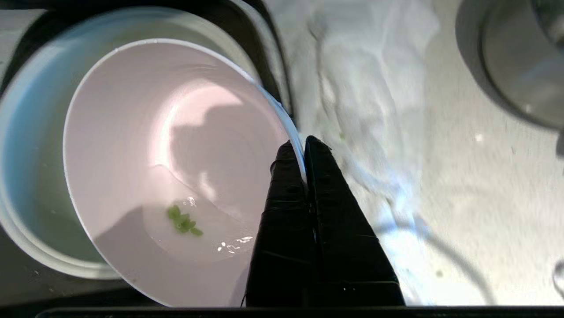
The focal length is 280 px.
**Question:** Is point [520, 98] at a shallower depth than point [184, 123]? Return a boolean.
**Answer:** False

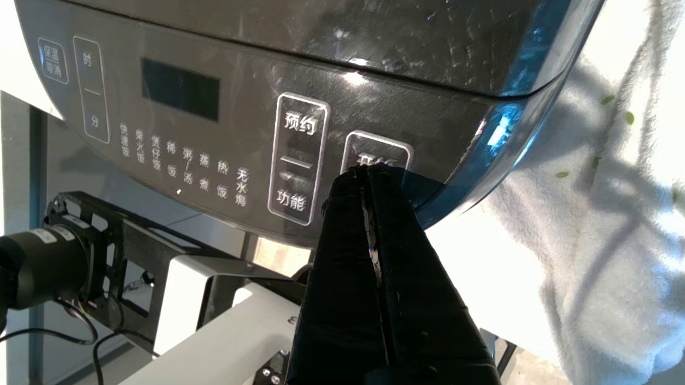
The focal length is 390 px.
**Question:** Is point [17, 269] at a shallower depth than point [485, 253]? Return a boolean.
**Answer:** False

